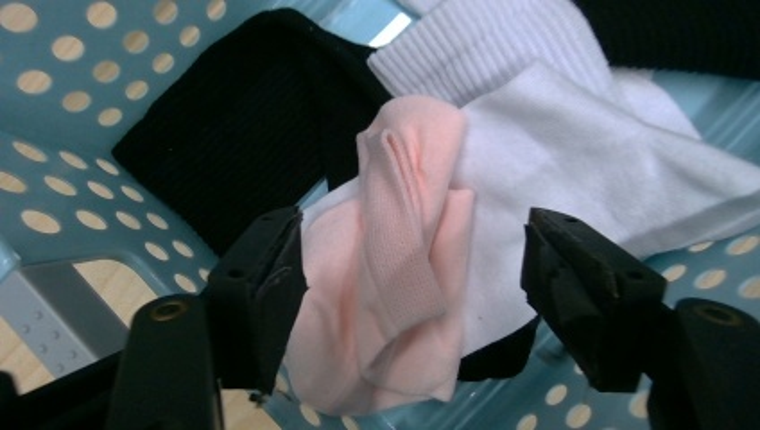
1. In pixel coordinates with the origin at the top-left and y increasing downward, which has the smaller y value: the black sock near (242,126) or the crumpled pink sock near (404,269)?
The black sock
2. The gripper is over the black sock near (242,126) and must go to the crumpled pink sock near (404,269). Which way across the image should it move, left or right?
Right
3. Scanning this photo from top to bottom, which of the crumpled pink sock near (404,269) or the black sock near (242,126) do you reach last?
The crumpled pink sock
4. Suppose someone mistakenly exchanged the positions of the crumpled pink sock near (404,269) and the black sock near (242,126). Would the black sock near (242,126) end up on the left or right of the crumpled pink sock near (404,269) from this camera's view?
Right
